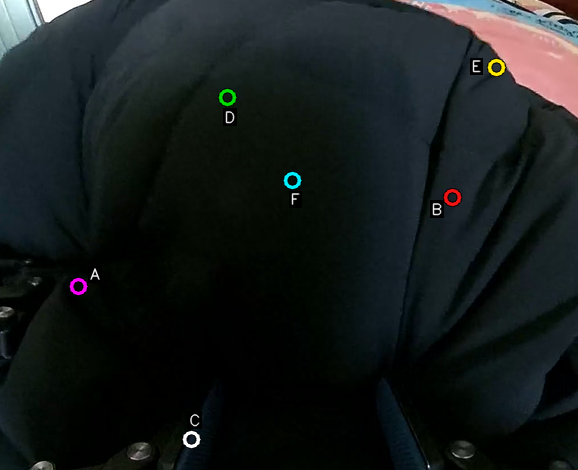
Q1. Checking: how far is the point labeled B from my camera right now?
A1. Approximately 98 millimeters

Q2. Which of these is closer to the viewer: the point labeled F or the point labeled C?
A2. The point labeled C

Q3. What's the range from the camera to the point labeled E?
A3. Approximately 108 millimeters

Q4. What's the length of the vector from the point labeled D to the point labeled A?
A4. Approximately 81 millimeters

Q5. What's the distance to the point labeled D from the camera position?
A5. Approximately 109 millimeters

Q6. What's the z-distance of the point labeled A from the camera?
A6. Approximately 105 millimeters

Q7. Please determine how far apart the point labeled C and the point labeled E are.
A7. Approximately 162 millimeters

